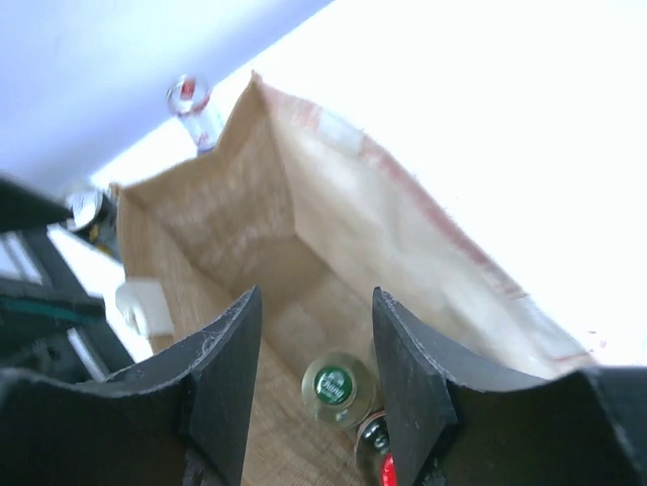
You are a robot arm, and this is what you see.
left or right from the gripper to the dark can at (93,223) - left
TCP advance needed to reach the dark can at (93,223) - 7 inches
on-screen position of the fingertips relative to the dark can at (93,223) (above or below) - below
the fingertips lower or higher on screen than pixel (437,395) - higher
